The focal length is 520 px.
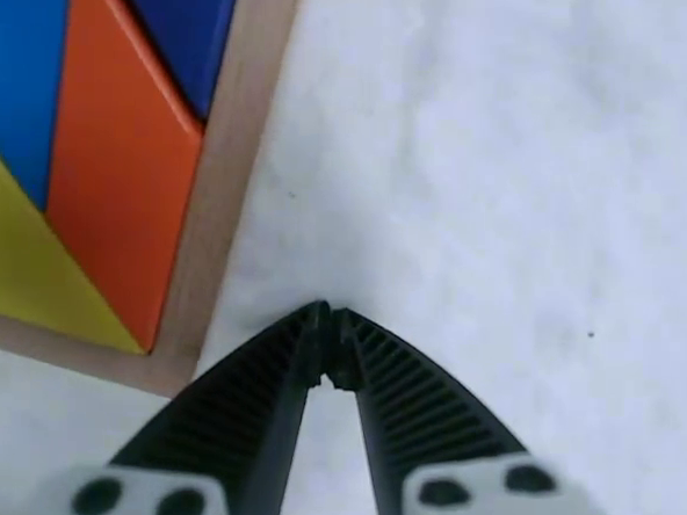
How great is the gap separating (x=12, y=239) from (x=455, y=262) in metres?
0.094

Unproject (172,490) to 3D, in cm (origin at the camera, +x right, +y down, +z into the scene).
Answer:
(-2.4, 3.2, 7.4)

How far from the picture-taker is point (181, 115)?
3.89 inches

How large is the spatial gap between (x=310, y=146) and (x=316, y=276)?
29 mm

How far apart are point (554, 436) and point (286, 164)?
91 millimetres

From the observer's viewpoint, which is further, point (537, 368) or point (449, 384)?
point (537, 368)

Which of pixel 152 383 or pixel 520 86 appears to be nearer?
pixel 520 86

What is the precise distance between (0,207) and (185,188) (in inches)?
1.53

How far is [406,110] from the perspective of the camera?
0.325ft

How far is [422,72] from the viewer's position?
0.096 metres

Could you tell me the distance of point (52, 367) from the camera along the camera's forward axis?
12.6cm

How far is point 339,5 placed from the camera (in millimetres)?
93

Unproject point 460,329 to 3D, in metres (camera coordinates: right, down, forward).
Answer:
(0.026, 0.016, 0.117)

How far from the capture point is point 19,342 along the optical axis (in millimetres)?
124

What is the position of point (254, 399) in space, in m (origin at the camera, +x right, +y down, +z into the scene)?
(-0.016, 0.026, 0.095)

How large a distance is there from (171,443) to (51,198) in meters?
0.057

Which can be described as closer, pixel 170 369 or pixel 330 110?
pixel 330 110

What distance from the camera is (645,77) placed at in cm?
9.3

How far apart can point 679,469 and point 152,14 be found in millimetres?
155

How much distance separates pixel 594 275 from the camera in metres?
0.109

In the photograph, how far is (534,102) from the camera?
9.6 centimetres
